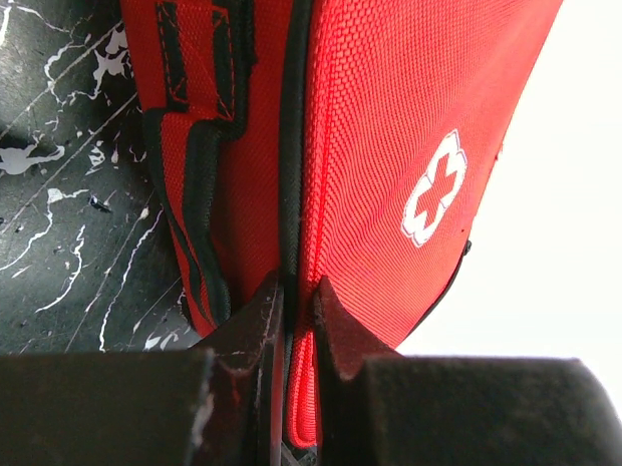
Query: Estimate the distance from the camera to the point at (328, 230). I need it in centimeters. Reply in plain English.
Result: I'd estimate 12.3 centimeters.
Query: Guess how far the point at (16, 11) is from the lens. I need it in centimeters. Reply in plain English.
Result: I'd say 11.1 centimeters.
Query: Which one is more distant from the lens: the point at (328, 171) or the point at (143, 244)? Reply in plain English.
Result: The point at (143, 244) is deeper.
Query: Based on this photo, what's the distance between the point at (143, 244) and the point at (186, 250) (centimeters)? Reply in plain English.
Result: It comes to 4.0 centimeters.
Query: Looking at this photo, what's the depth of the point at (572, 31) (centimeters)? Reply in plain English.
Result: It's about 37.9 centimeters away.
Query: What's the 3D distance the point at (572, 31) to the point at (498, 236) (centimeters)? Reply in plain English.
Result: Roughly 36.5 centimeters.
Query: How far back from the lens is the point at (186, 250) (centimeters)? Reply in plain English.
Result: The depth is 15.6 centimeters.
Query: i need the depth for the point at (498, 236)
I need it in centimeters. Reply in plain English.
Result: Maybe 67.7 centimeters.
